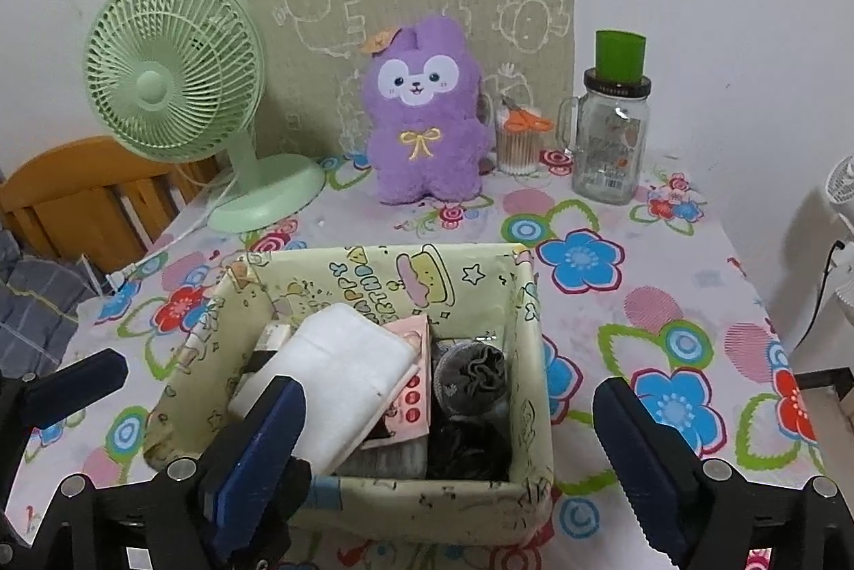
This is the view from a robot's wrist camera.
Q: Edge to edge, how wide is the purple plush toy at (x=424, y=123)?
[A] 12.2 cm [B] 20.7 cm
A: [A] 12.2 cm
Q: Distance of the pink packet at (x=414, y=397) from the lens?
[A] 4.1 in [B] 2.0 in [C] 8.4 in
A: [C] 8.4 in
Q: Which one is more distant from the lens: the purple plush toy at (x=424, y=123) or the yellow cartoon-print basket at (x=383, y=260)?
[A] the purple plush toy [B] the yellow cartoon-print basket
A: [A] the purple plush toy
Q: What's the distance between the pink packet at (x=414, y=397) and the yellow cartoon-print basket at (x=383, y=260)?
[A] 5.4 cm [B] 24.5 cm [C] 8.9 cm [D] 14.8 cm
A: [C] 8.9 cm
